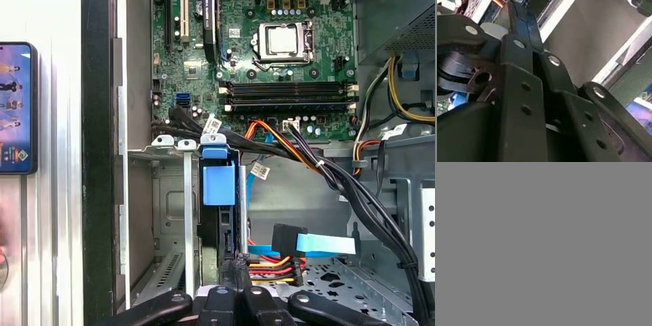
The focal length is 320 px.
whats closer to the camera the point at (627, 45) or the point at (605, 97)
Answer:
Looks like the point at (605, 97).
Is the distance from the camera to the point at (537, 68) greater than the distance to the point at (597, 154)? Answer yes or no.
Answer:
yes
Looking at this photo, is the point at (573, 98) farther from the camera than the point at (625, 3)? Answer yes or no.
Answer:
no
How far away from the viewer does the point at (590, 91) sit?
Answer:
Roughly 123 mm from the viewpoint.
Please determine how far apart the point at (537, 68) and the point at (605, 97) are.
Answer:
27 mm or so.
Please compute the straight-line distance between the point at (573, 98) and the point at (590, 91).
Answer:
Straight line: 22 mm.
